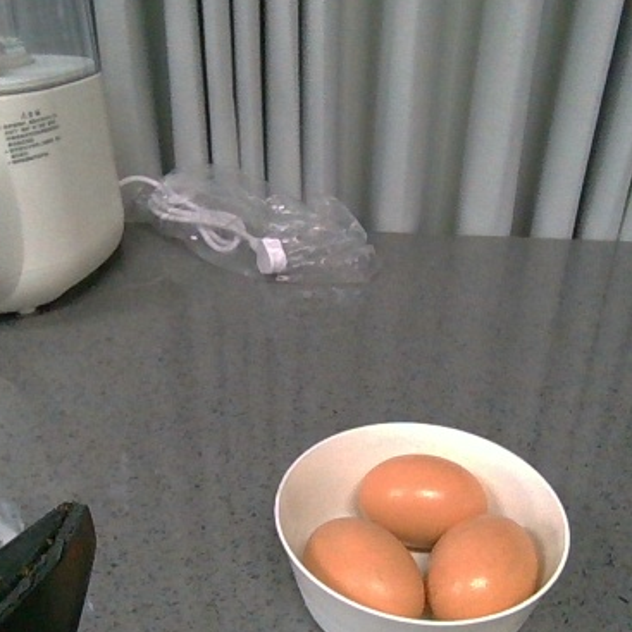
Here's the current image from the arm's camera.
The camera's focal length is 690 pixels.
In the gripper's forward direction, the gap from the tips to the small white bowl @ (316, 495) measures 0.16 m.
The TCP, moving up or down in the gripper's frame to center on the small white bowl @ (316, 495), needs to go 0.13 m down.
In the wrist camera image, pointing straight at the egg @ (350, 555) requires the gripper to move down.
